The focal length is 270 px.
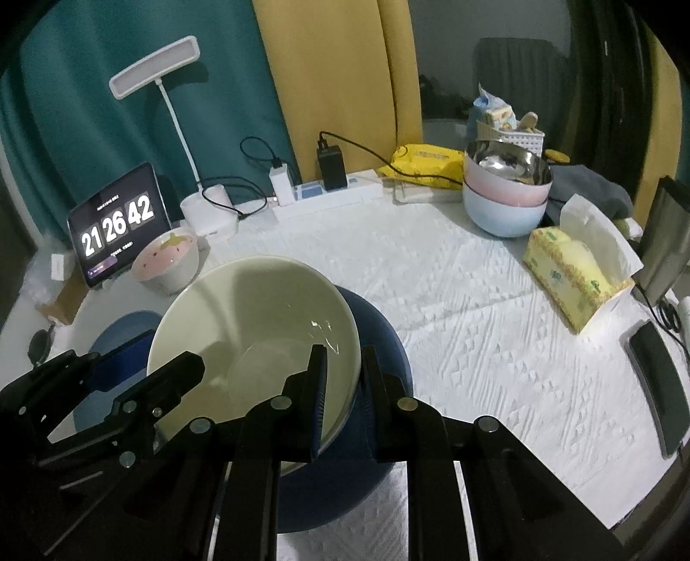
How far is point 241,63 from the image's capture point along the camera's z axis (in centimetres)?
30.4

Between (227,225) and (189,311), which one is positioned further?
(227,225)

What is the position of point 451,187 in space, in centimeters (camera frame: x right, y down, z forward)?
(16.8, -14.4, 36.4)

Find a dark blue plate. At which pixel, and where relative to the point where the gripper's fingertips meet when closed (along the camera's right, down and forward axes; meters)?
(383, 340), offset (0.023, -0.003, 0.019)

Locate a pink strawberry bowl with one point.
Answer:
[166, 258]

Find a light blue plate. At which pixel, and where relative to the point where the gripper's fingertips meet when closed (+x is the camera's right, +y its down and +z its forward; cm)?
[125, 327], offset (-28.0, 2.3, 12.6)

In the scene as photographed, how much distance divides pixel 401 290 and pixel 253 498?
25.4cm

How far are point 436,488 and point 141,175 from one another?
1.904ft

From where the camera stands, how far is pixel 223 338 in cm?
16.0

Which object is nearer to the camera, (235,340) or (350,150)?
(235,340)

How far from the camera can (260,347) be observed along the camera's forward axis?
17.3cm

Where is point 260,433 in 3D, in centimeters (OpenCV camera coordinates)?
(-2.3, 4.2, 6.2)

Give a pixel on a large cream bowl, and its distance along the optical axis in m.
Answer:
(250, 311), 0.161 m

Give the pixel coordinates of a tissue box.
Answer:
(573, 276)

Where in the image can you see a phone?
(660, 388)

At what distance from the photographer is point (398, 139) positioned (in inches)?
16.16

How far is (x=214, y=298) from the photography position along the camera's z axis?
148 millimetres

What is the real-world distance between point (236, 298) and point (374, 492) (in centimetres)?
16.7

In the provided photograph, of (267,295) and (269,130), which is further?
(269,130)

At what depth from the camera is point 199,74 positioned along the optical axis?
28.6 centimetres

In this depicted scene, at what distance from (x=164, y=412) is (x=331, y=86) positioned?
1.426 ft

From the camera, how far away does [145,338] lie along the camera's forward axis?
0.120 metres

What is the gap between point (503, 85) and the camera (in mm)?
646
